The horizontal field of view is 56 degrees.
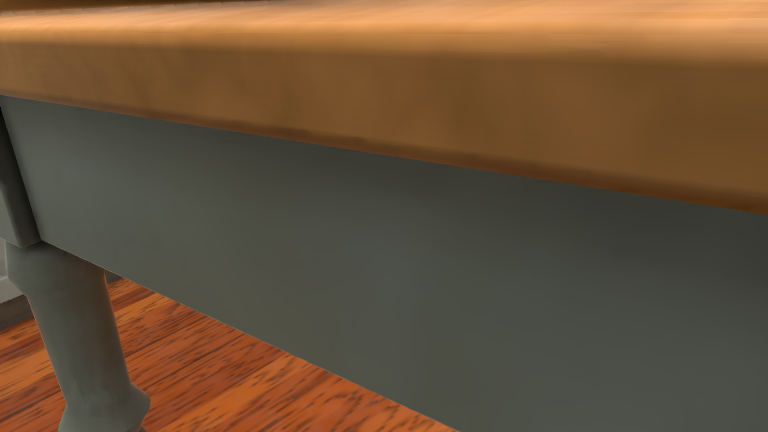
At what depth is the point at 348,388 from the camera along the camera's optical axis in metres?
1.522

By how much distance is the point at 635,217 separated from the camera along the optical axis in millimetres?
138

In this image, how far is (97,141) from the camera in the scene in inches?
11.37

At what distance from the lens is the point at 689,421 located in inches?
5.71

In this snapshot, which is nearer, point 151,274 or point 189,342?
point 151,274

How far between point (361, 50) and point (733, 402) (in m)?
0.095

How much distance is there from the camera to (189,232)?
10.31 inches

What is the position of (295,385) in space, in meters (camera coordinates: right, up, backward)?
(-0.189, -0.362, -1.555)

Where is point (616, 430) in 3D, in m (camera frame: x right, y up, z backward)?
(0.051, -0.047, -0.159)

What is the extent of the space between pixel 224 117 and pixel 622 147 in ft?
0.297

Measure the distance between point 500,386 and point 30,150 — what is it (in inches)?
10.42

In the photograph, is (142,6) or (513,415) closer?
(513,415)

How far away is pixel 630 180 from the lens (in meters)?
0.097

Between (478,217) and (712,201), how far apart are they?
0.252 feet

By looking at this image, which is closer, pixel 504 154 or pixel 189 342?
pixel 504 154

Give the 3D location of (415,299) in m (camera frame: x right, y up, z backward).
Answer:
(0.008, -0.022, -0.189)

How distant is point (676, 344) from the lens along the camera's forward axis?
5.56 inches

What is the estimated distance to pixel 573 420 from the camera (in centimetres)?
16.6

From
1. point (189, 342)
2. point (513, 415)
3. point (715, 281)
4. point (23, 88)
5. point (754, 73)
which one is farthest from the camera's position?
point (189, 342)

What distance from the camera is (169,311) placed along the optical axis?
1949 mm

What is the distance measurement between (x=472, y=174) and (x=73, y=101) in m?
0.120

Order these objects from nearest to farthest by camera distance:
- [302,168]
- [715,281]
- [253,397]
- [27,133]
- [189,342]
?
[715,281] → [302,168] → [27,133] → [253,397] → [189,342]

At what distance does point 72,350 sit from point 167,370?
4.371 ft
